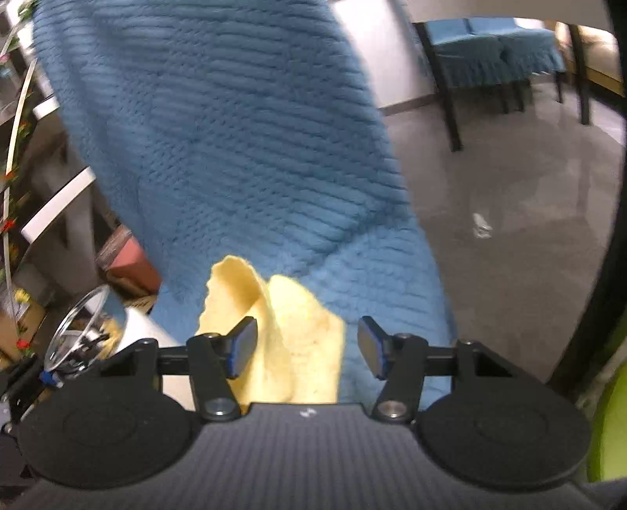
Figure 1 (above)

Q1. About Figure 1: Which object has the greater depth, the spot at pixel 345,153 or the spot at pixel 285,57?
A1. The farther one is the spot at pixel 345,153.

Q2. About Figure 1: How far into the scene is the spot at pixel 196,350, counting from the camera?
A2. That's 3.2 inches.

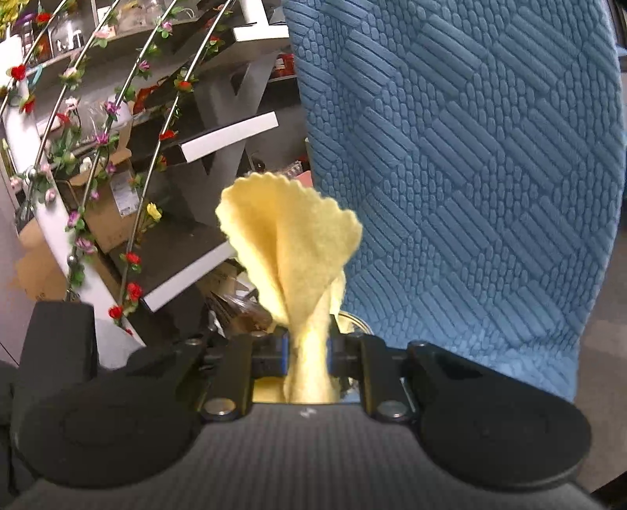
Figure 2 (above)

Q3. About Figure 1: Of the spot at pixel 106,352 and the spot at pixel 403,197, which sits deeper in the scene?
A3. The spot at pixel 403,197 is the farther one.

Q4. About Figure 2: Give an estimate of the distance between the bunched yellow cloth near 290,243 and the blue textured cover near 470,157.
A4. Approximately 7.9 inches.

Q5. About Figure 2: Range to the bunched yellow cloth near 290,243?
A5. 4.7 inches from the camera.

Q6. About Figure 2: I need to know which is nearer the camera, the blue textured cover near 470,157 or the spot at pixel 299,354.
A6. The spot at pixel 299,354, I think.

